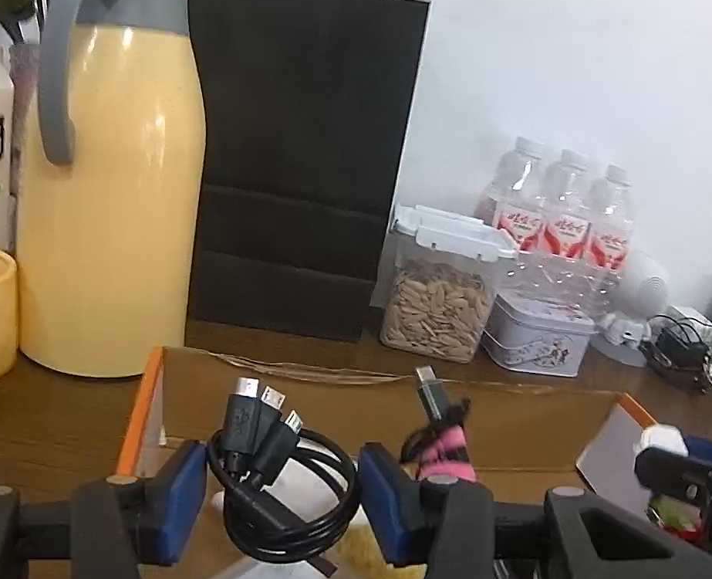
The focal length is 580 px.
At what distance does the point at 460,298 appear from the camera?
0.544 m

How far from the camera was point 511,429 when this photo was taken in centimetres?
38.4

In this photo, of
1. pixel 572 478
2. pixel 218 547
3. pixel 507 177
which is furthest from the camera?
pixel 507 177

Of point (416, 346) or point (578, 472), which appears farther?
point (416, 346)

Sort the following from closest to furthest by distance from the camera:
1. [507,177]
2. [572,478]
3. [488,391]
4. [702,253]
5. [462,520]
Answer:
[462,520] → [488,391] → [572,478] → [507,177] → [702,253]

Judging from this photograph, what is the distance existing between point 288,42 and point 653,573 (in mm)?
495

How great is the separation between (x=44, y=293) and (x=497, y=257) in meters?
0.384

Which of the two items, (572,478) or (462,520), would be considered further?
(572,478)

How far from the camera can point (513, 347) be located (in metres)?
0.571

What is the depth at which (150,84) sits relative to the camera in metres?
0.350

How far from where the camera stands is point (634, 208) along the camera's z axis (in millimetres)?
688

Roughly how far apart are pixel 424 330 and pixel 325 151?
0.192 meters

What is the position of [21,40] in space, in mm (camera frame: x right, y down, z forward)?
(-301, -237, 434)

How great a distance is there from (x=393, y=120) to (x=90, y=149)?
0.266 m

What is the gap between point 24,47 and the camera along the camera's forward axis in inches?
16.60

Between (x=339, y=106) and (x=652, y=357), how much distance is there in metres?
0.525

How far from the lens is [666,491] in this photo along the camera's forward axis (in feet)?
0.665

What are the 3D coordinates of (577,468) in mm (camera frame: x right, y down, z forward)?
(175, 136, 411)

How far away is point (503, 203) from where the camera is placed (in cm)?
62.0

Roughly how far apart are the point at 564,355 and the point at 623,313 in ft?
0.539

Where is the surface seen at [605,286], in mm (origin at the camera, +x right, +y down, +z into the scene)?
(305, -6, 658)

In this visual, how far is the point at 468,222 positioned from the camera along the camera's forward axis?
602mm

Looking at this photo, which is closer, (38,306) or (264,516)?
(264,516)
